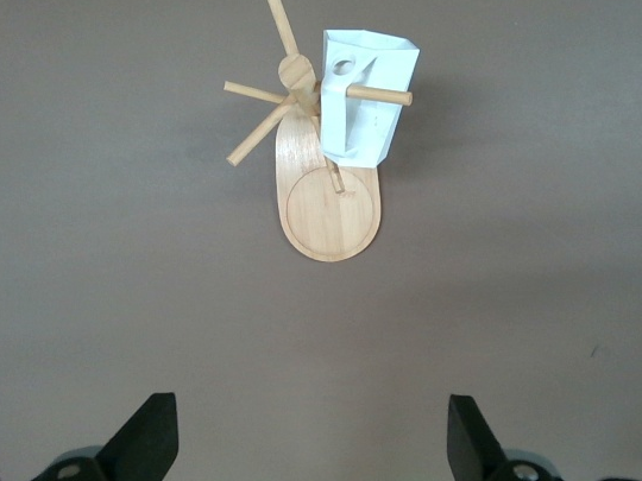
What's the distance from my viewpoint to the spot at (107,55)? Tell me briefly.
Answer: 627 millimeters from the camera.
Can you tell if the spot at (501,255) is more than 900 millimeters away from the camera? Reply YES or NO.
Answer: NO
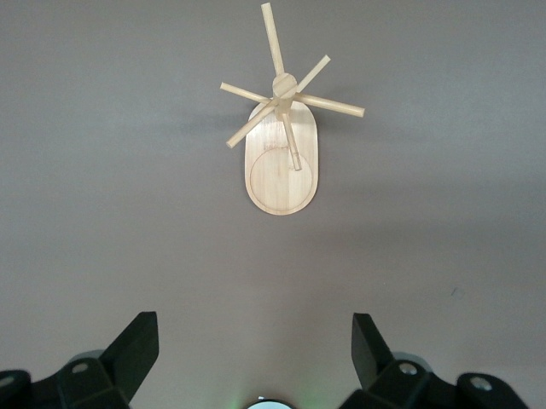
What's the distance from my viewpoint to the spot at (26,277)? Tell me briefly.
Answer: 671 millimeters from the camera.
Can you tell if the spot at (503,249) is more than 500 millimeters away from the camera? Reply YES or NO.
Answer: YES
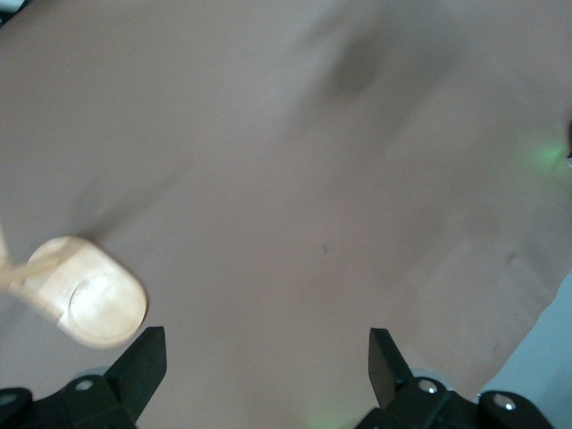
What's the distance from my viewpoint to the spot at (350,356)? Tell me briefly.
Answer: 723 millimeters from the camera.
Can you tell if the spot at (227,155) is more than 900 millimeters away from the camera? Reply YES or NO.
Answer: NO
